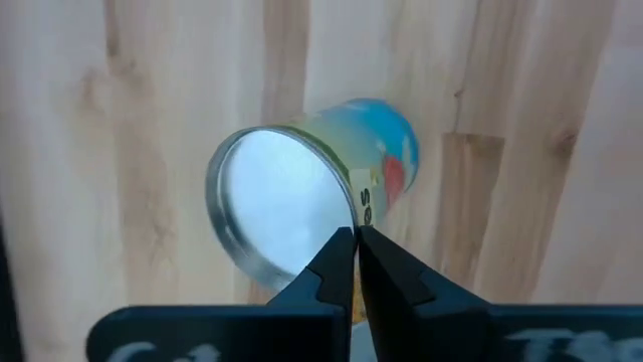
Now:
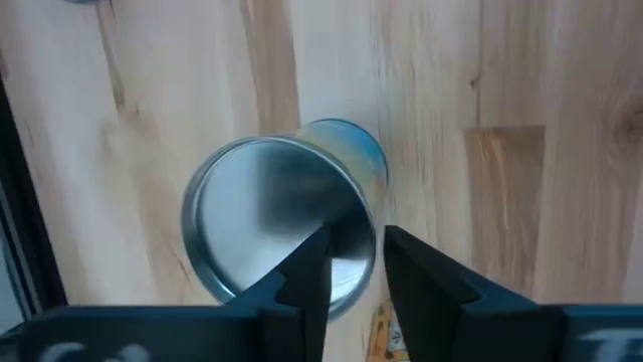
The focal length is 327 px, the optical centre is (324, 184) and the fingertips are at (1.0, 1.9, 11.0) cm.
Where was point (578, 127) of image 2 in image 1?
[528, 143]
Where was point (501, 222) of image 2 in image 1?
[460, 215]
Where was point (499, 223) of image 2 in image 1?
[458, 215]
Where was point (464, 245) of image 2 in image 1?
[429, 231]
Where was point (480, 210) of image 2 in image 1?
[446, 202]
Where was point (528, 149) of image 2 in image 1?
[490, 156]
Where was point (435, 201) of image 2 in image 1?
[411, 191]
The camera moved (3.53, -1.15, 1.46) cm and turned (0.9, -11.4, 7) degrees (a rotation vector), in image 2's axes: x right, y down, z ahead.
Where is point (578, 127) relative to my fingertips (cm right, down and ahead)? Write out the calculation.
In image 1: (528, 143)
Lens distortion: small
Corrected for the turn = (528, 143) rotated by (-0.9, 11.4, -7) degrees = (624, 109)
Parallax in x = 624 - 578 = 46 px
Pixels from centre = 624 - 324 = 300 px
Depth = (focal length · move right - pixels from centre · move ahead) / parallax = (327 · 3.53 - 300 · 1.46) / 46 = (1154.31 - 438) / 46 = 716.31 / 46 = 15.6 cm
Right of the camera ≈ 12.3 cm
Down from the camera ≈ -2.8 cm
Offset = (right, down, depth) - fingertips = (12.3, -2.8, 15.6) - (1.0, 1.9, 11.0) = (11.3, -4.7, 4.6) cm
Would closing now pinch that exact spot? no
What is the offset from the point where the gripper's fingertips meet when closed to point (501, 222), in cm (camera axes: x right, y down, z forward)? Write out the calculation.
In image 1: (460, 215)
Lens distortion: small
Corrected for the turn = (460, 215) rotated by (-0.9, 11.4, -7) degrees = (548, 201)
Parallax in x = 548 - 501 = 47 px
Pixels from centre = 548 - 324 = 224 px
Depth = (focal length · move right - pixels from centre · move ahead) / parallax = (327 · 3.53 - 224 · 1.46) / 47 = (1154.31 - 327.04) / 47 = 827.27 / 47 = 17.6 cm
Right of the camera = (x - centre x) · depth / focal length = (501 - 324) · 17.6 / 327 = 9.5 cm
Down from the camera = (y - centre y) · depth / focal length = (222 - 184) · 17.6 / 327 = 2.0 cm
Offset = (right, down, depth) - fingertips = (9.5, 2.0, 17.6) - (1.0, 1.9, 11.0) = (8.5, 0.1, 6.6) cm
Would closing now pinch that exact spot? no
